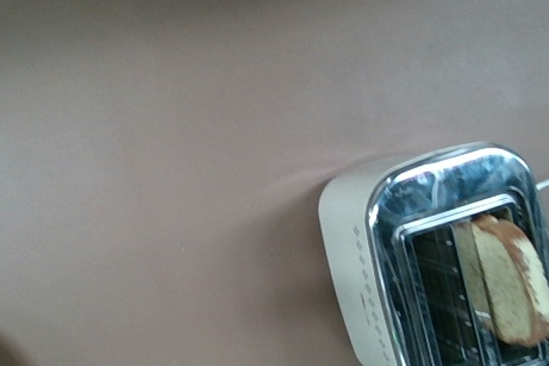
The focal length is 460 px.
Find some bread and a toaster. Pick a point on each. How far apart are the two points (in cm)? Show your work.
Bread: at (501, 266), depth ≈ 35.4 cm
Toaster: at (391, 213), depth ≈ 37.2 cm
Difference across the image ≈ 9.0 cm
Depth difference = 37.2 - 35.4 = 1.8 cm
Total distance = √(difference across the image² + depth difference²) = √(9.0² + 1.8²) = 9.2 cm
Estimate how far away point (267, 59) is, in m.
0.534
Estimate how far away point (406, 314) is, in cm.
38.1
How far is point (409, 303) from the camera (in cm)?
38.1
